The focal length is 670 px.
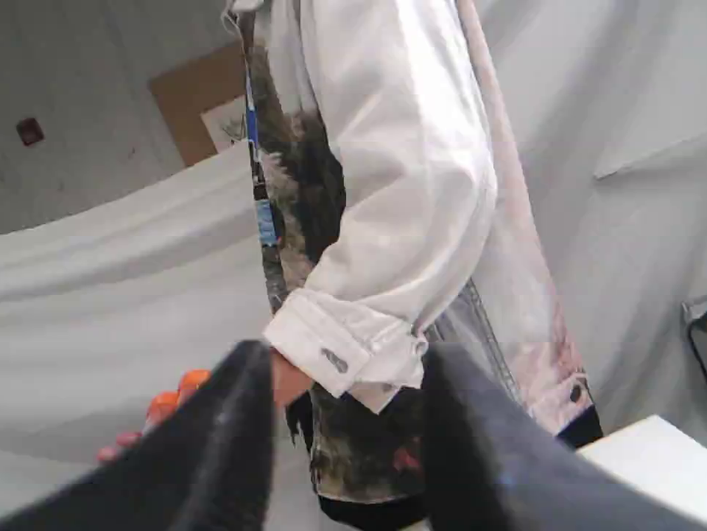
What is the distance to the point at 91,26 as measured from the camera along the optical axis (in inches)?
125.79

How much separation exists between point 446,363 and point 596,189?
4.520 feet

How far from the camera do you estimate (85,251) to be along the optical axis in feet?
4.159

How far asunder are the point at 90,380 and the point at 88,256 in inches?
9.34

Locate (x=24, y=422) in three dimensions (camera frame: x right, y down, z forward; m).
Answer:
(-0.633, 0.300, 1.314)

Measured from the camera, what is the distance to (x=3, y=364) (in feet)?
4.307

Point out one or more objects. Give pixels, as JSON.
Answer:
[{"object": "orange caps", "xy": [174, 394]}]

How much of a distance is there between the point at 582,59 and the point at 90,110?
8.738ft

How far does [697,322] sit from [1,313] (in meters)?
1.395

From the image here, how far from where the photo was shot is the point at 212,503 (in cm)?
7.0

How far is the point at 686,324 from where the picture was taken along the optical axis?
4.820 feet

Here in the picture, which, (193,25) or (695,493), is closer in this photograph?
(695,493)

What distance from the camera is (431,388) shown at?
9.8cm

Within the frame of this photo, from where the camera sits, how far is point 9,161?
130.22 inches

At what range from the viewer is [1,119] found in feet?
10.755

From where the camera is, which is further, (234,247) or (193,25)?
(193,25)

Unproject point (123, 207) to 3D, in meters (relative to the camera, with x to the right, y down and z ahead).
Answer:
(-0.430, -0.108, 1.249)

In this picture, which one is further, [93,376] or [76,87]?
[76,87]
